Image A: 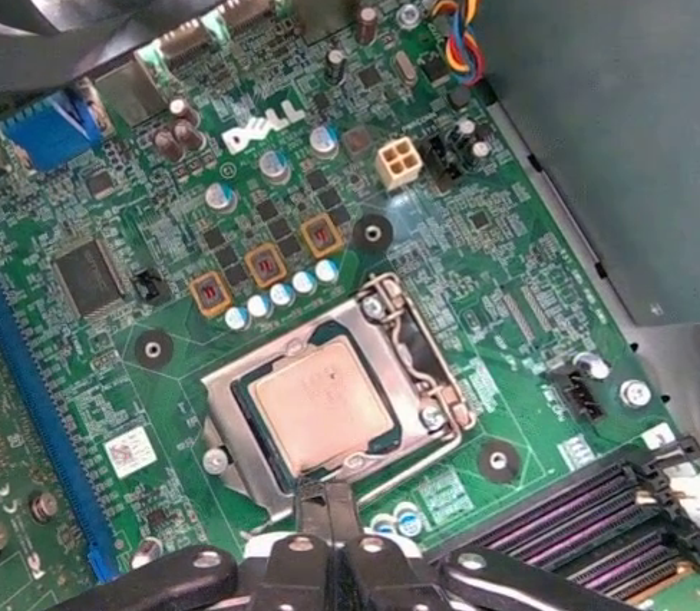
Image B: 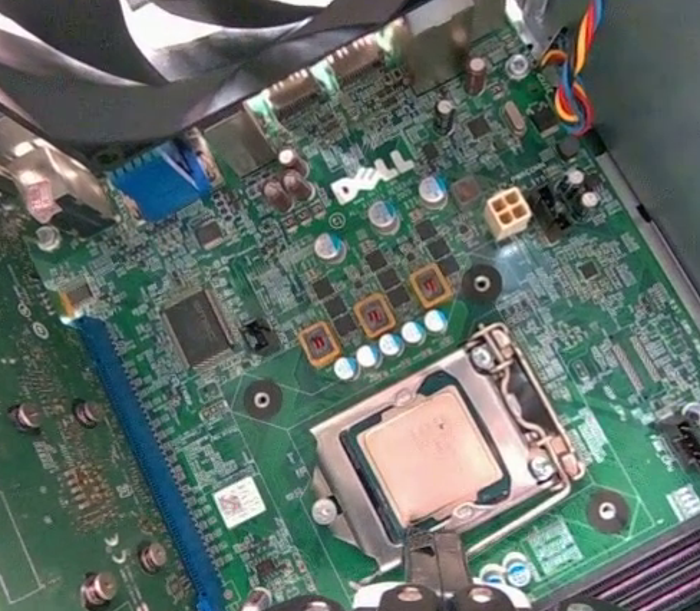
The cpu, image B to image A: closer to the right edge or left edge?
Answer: left edge
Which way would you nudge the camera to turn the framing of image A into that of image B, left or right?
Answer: left
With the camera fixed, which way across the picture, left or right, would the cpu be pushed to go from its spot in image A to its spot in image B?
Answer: right
